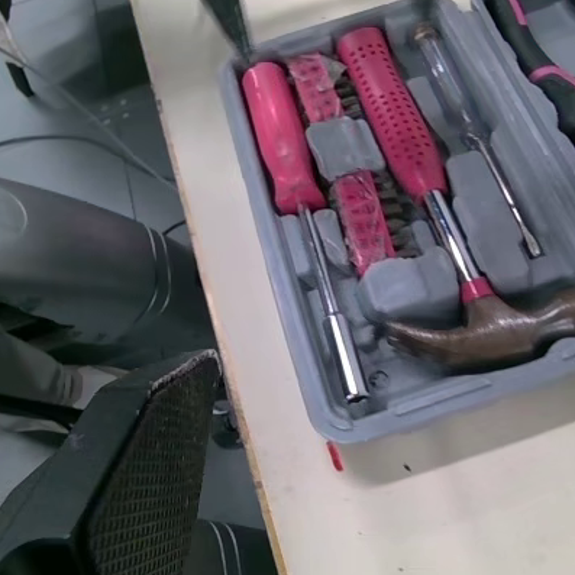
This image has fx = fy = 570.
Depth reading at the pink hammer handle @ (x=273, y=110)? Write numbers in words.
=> ten inches
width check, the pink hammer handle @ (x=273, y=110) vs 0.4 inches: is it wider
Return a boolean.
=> true
